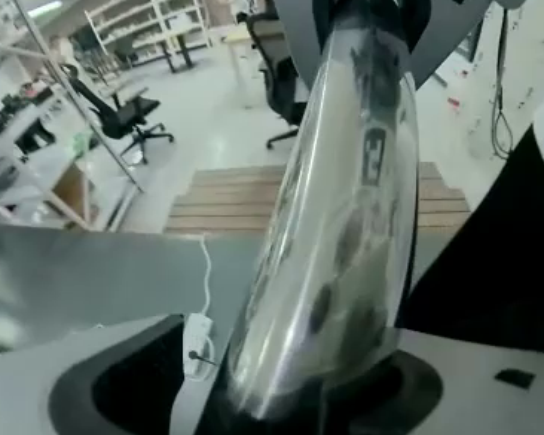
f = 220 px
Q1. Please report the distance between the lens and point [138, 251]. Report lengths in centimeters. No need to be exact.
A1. About 106 cm.

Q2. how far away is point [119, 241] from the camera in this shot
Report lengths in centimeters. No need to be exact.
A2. 111 cm, roughly.

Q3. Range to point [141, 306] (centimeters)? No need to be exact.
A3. It's 89 cm away.

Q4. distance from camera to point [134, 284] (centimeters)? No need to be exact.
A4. Roughly 95 cm.

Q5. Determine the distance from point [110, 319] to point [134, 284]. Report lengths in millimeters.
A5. Approximately 208 mm.

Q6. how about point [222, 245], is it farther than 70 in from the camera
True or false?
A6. false

